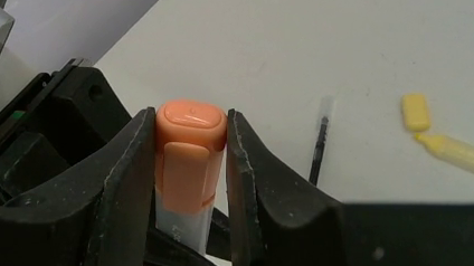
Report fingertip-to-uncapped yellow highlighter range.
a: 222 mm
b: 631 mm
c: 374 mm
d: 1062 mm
c: 374 mm
